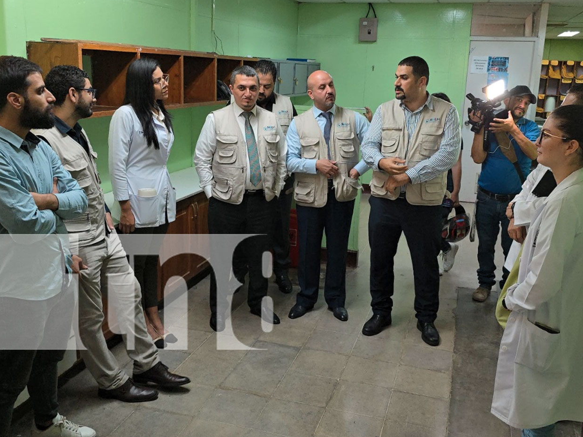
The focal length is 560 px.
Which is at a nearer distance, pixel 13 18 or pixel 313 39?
pixel 13 18

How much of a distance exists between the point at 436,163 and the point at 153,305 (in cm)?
191

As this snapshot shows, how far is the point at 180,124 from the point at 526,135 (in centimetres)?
279

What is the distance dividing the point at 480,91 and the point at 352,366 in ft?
17.3

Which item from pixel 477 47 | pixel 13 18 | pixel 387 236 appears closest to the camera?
pixel 13 18

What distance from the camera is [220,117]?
344 centimetres

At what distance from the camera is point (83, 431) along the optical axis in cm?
251

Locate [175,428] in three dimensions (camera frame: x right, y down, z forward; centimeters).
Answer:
(-55, 99, 264)

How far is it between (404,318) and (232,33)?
11.4 feet

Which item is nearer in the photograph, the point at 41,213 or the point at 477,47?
the point at 41,213

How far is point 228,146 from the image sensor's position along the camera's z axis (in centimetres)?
345

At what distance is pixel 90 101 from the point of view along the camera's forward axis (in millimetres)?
2551

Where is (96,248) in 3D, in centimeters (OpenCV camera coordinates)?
(-90, 14, 257)

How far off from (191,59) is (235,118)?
4.49 ft

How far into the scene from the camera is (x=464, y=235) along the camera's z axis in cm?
449

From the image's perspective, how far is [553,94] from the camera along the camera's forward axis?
11.1m

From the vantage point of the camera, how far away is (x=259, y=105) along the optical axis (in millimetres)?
4115

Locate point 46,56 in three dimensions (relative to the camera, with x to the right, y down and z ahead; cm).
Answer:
(-135, -89, 304)

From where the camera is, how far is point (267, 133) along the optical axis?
355cm

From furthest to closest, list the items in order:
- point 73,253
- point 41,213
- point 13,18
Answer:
point 13,18 → point 73,253 → point 41,213

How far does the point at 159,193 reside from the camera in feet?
10.5

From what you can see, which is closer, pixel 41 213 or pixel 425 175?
pixel 41 213

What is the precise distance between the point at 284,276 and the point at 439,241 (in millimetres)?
1369
